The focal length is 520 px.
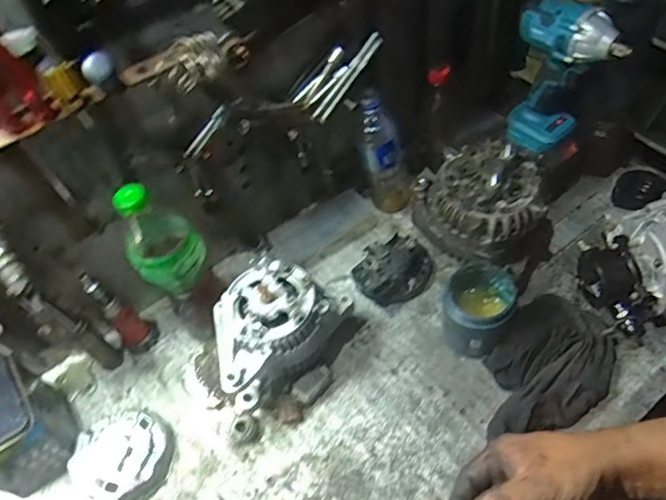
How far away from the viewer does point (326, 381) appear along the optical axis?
69.2 cm

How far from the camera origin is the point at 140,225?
1.968 feet

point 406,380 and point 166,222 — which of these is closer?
point 166,222

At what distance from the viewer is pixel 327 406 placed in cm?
68.4

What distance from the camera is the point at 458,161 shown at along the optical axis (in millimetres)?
692

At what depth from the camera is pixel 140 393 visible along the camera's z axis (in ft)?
2.425

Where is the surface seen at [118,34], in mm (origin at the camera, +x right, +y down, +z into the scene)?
(-214, -216, 576)

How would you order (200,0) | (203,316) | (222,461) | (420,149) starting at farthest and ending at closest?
(420,149) > (203,316) > (222,461) > (200,0)

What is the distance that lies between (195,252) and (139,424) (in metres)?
0.236

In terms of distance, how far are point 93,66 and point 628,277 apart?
2.058 ft

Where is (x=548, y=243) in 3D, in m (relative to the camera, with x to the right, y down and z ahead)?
(0.337, -0.011, 0.787)

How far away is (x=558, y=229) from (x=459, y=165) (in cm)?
24.3

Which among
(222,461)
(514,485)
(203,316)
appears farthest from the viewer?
(203,316)

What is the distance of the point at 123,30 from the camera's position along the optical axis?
57.6 cm

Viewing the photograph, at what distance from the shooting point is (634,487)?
0.376 meters

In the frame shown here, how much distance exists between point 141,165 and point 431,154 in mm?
479

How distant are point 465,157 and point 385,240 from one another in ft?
0.675

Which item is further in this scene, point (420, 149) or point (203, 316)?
point (420, 149)

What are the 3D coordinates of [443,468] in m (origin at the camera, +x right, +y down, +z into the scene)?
(0.134, 0.266, 0.605)

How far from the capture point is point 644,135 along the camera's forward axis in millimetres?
1594

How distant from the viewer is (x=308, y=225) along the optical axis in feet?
2.783

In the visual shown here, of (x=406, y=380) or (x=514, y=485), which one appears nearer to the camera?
(x=514, y=485)

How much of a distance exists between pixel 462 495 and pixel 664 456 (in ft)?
0.537
